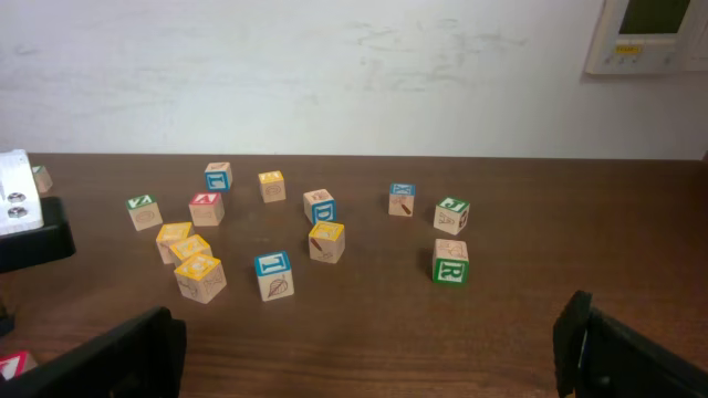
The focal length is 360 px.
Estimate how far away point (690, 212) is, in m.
0.463
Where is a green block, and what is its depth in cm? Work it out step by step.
Pixel: (450, 271)
Edges: (434, 270), (468, 272)
Apparent size = √((468 - 434)² + (272 - 270)²) = 34 px
Real size ≈ 3.2 cm
Distance from the camera = focal length · real size / apparent size = 360 · 3.2 / 34 = 33.9 cm
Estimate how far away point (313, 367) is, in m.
0.271
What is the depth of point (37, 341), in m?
0.293
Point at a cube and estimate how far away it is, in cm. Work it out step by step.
Pixel: (325, 237)
Edges: (326, 221), (326, 262)
Apparent size = 262 - 221 = 41 px
Real size ≈ 4.3 cm
Distance from the camera = focal length · real size / apparent size = 360 · 4.3 / 41 = 37.8 cm
